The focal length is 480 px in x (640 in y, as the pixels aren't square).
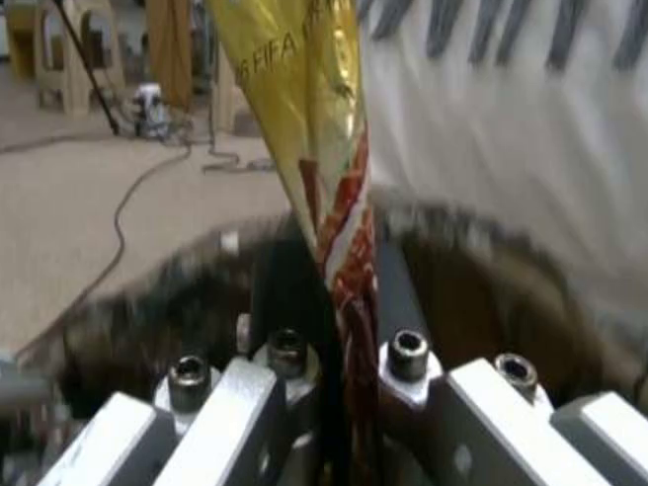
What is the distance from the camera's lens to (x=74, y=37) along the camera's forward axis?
2090 millimetres

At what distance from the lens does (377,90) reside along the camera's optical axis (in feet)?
2.097

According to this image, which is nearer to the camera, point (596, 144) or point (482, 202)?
point (596, 144)

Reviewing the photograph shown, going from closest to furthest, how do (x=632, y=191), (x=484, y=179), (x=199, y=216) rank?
(x=632, y=191) → (x=484, y=179) → (x=199, y=216)

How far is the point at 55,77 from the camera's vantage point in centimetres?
225.2

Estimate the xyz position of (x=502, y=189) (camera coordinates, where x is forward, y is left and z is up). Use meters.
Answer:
(0.529, -0.190, 0.043)

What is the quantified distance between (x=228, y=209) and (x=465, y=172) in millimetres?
861

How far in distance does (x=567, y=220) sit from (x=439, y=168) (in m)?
0.153

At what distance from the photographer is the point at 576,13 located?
1.491ft

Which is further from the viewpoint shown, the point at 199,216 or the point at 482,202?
the point at 199,216

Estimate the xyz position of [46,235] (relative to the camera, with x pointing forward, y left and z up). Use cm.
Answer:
(112.7, 68.6, 1.3)

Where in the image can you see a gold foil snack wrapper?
[292, 25]

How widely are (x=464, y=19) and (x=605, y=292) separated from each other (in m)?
0.257

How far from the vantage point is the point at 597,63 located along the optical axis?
0.442 m

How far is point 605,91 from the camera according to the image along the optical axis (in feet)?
1.436

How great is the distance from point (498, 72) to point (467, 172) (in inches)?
3.49

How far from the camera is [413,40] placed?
599mm

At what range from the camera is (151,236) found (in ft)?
3.799
